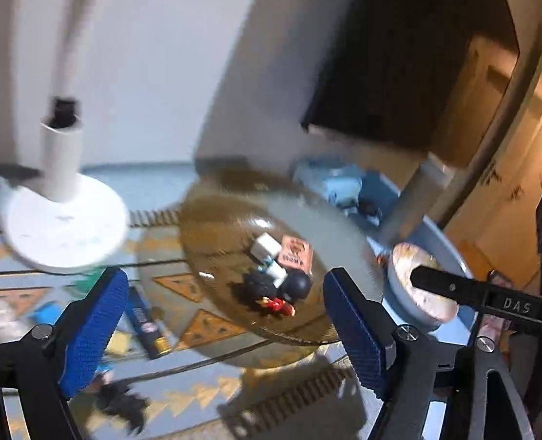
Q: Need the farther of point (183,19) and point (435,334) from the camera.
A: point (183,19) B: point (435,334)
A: B: point (435,334)
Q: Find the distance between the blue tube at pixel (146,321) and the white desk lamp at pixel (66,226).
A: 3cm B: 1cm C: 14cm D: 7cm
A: C: 14cm
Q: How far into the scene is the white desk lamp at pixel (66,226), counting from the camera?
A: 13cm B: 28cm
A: B: 28cm
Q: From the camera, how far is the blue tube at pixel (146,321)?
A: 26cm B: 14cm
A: A: 26cm
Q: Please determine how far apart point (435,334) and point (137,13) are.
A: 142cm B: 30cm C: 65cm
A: C: 65cm
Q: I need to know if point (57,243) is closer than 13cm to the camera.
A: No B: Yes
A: A: No
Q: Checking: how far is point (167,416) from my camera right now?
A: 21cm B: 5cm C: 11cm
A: A: 21cm
